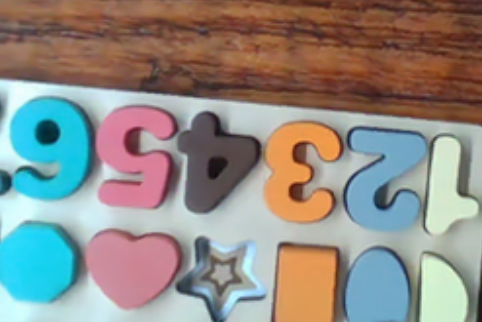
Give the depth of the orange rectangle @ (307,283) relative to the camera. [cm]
About 41.2 cm from the camera.
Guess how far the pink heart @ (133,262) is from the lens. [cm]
41.1 cm, roughly.
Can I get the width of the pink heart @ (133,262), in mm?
It's about 40 mm across.
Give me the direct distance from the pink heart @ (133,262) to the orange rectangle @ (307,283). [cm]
It comes to 8.1 cm.
